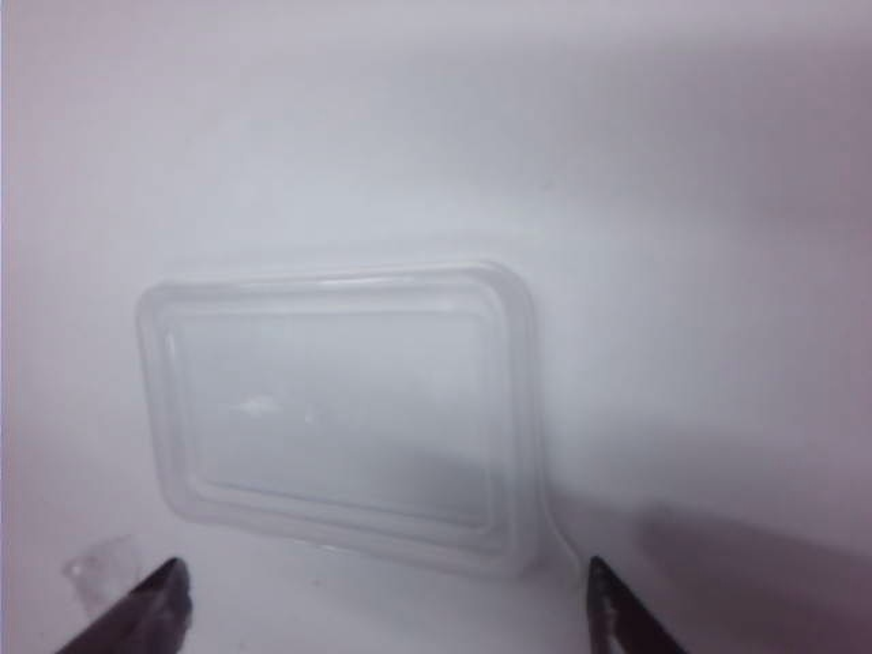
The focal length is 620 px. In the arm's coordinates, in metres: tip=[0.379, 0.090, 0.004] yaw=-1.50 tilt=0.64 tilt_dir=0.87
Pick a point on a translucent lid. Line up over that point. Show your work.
Translucent lid: at (349, 409)
Where the gripper would land: (515, 465)
Offset right in the picture ≈ -0.047 m
Offset up in the picture ≈ 0.006 m
Picture right, in the arm's axes = (cos(yaw), sin(yaw)) = (cos(-1.50), sin(-1.50)) = (0.071, -0.997)
Picture up, in the arm's axes = (-sin(yaw), cos(yaw)) = (0.997, 0.071)
Move = offset right * picture right + offset up * picture up = -0.047 * (0.071, -0.997) + 0.006 * (0.997, 0.071) = (0.003, 0.047) m
Goal = tip + move = (0.379, 0.090) + (0.003, 0.047) = (0.382, 0.137) m
Length of the move = sqrt(0.003^2 + 0.047^2) = 0.047 m
Lined up before the move (within 0.02 m)? 0.047 >= 0.02, so no
